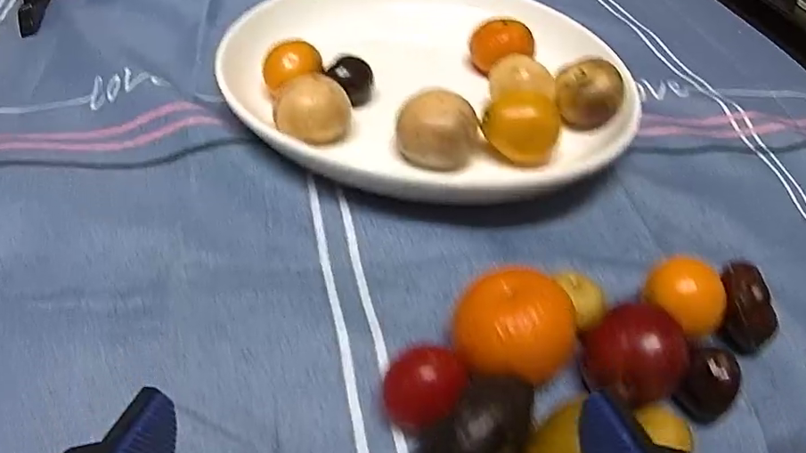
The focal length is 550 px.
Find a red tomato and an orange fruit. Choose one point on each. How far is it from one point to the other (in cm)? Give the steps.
Red tomato: pixel (427, 381), depth ≈ 17.1 cm
Orange fruit: pixel (516, 324), depth ≈ 17.9 cm
Gap across the image ≈ 3.5 cm
Depth gap = 17.9 - 17.1 = 0.8 cm
Distance = √(gap across the image² + depth gap²) = √(3.5² + 0.8²) = 3.6 cm
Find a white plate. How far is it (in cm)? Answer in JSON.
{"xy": [411, 23], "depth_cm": 38.5}
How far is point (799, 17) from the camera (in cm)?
84.8
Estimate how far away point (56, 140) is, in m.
0.288
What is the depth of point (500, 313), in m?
0.182
